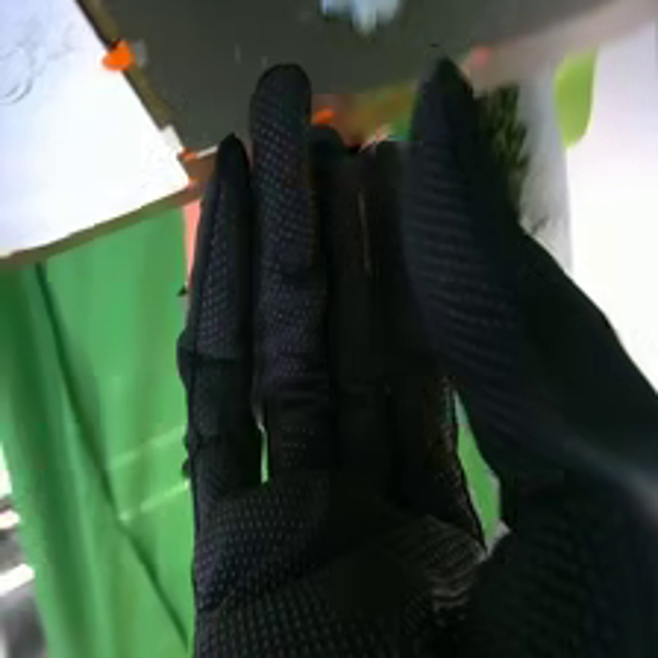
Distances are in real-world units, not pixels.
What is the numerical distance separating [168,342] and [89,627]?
0.66 m

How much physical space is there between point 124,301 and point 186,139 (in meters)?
1.15

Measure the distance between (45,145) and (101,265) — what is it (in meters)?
1.19

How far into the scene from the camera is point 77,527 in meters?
1.19

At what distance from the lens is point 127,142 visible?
0.21 m

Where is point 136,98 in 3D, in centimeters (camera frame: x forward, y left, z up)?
(17.2, 10.2, 6.7)

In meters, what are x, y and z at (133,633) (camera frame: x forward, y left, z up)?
(1.232, 0.744, -0.646)

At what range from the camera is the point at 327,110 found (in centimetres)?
30.1

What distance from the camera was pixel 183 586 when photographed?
1.27 m

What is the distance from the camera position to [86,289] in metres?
1.14

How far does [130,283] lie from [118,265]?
0.167 ft

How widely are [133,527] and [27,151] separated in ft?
4.18

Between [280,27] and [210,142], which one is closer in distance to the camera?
[280,27]

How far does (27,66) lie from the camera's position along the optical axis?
0.13m

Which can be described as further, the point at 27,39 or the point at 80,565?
the point at 80,565

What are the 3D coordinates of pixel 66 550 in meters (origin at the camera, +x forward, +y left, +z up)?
(1.197, 0.969, -0.459)

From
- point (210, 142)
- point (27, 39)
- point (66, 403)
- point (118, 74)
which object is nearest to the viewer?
point (27, 39)

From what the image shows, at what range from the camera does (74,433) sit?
1.16m

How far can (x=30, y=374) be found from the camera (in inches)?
45.38

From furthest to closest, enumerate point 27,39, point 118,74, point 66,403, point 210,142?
point 66,403 > point 210,142 > point 118,74 > point 27,39

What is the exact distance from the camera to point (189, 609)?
127.9 centimetres

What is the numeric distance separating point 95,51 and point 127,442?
1.28 m

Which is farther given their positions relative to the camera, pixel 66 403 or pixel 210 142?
pixel 66 403
